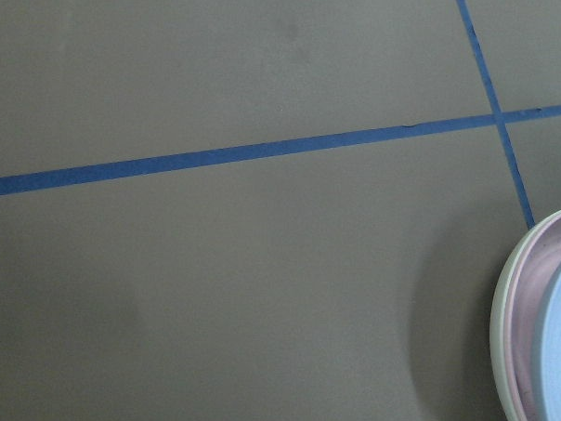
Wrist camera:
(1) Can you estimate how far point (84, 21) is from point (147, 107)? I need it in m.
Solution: roughly 0.066 metres
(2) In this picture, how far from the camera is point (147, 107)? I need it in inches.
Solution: roughly 10.8 inches
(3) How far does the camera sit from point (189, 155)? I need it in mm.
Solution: roughly 277 millimetres
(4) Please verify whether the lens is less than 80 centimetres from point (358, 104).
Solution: yes
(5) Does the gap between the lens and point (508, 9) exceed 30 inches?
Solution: no
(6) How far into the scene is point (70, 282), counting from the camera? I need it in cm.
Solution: roughly 24.1 centimetres
